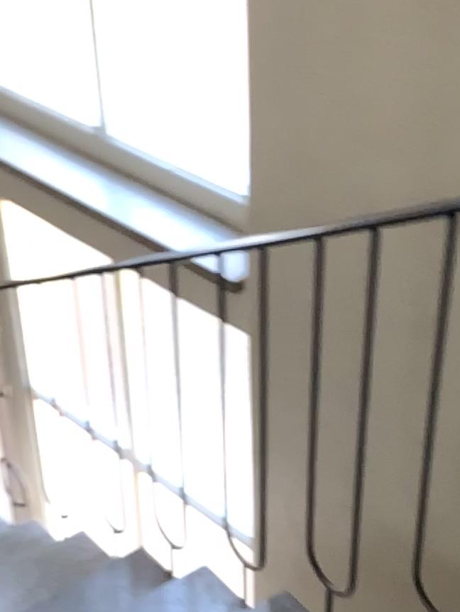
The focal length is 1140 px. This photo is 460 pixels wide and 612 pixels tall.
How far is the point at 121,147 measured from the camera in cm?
329

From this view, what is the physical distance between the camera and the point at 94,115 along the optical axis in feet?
10.9

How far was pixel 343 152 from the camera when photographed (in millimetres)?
2321

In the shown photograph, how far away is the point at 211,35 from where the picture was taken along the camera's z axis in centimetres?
283

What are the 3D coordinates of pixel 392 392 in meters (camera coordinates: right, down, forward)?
(0.36, 0.19, 2.50)

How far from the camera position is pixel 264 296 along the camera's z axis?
105 inches

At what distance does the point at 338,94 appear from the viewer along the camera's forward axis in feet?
7.43

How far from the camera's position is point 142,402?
2.94m

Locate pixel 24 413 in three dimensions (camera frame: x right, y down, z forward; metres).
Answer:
(-0.65, 0.34, 3.68)

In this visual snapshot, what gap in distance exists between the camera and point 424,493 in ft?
8.37

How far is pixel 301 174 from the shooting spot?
2441 millimetres
